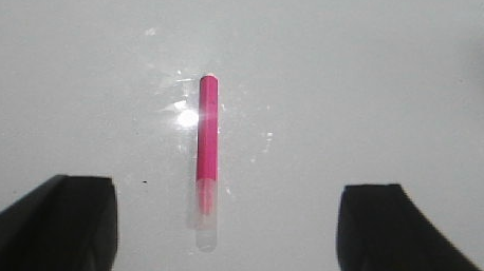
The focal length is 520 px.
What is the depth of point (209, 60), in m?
0.457
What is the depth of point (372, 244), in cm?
9.1
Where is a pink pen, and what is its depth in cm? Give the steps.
Pixel: (207, 124)
Edges: (206, 75), (206, 250)
Size in pixels = 250 - 75 = 175 px
Actual size ≈ 14.2 cm
Depth = focal length × actual size / size in pixels = 520 × 14.2 / 175 = 42.2 cm
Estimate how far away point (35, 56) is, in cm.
45.5
